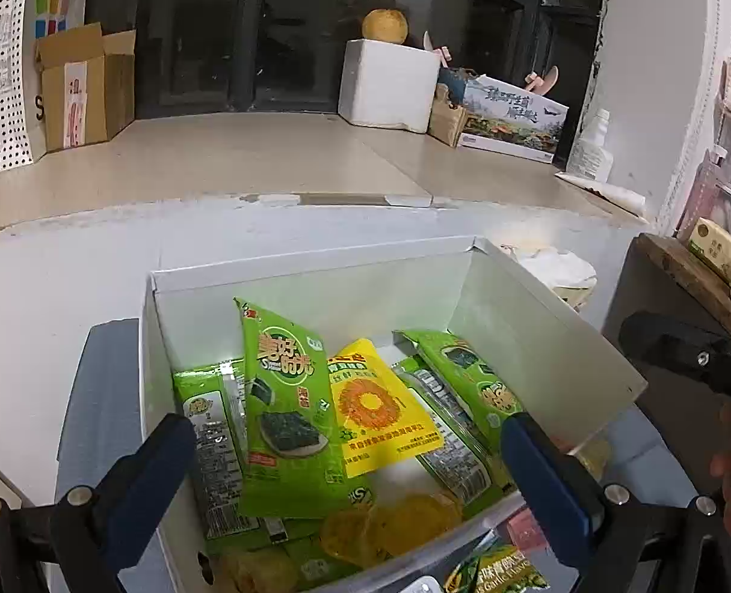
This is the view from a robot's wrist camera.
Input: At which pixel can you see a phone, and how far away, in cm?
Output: not in this picture
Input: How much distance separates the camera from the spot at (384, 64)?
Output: about 60.1 cm
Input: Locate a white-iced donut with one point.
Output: not in view
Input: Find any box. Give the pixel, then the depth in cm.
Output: (538, 331), 28.6 cm
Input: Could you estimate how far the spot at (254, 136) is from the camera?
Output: about 51.6 cm
